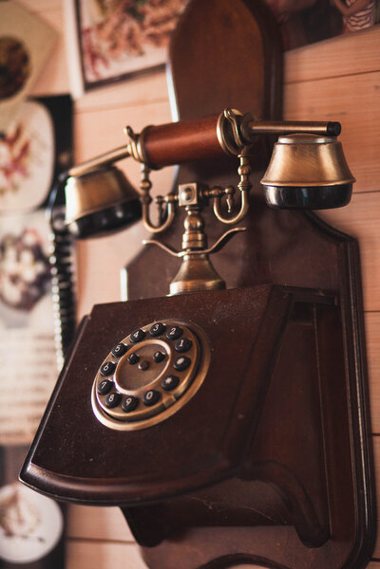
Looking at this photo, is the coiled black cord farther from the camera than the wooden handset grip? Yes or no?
yes
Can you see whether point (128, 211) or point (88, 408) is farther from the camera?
point (128, 211)
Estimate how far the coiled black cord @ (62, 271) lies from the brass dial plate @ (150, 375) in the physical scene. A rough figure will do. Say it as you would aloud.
two hundred forty-two millimetres
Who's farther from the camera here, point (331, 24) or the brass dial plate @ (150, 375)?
point (331, 24)
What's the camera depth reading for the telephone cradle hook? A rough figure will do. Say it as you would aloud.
eight hundred eight millimetres
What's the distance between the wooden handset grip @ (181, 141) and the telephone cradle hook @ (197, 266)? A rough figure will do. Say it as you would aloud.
one hundred three millimetres
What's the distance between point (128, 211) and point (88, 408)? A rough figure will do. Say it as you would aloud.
two hundred eleven millimetres
